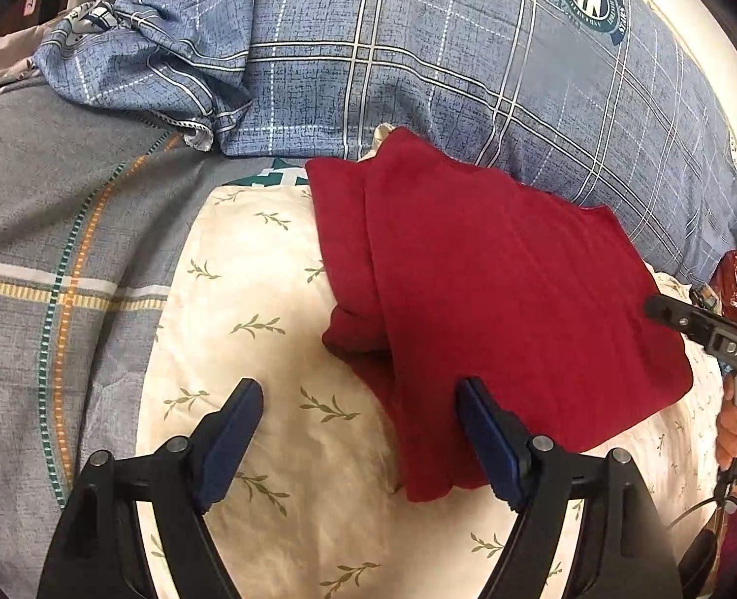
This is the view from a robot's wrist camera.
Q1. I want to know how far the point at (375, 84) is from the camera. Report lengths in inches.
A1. 8.6 in

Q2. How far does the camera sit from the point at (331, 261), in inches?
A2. 5.6 in

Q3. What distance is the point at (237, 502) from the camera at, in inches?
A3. 3.3 in

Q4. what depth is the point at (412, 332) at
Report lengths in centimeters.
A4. 12.4 cm

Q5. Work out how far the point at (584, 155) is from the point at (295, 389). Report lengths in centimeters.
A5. 38.5 cm

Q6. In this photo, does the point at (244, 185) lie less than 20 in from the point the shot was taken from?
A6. yes

